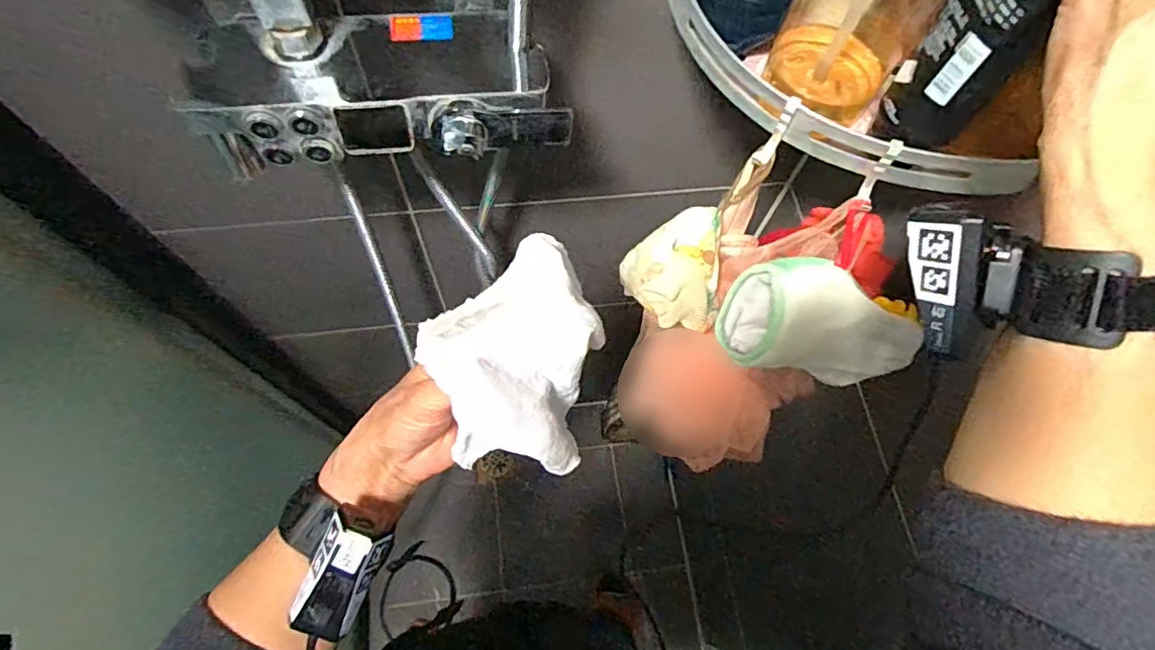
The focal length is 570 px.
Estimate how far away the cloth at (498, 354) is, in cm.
35.0
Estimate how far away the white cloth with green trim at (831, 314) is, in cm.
44.6
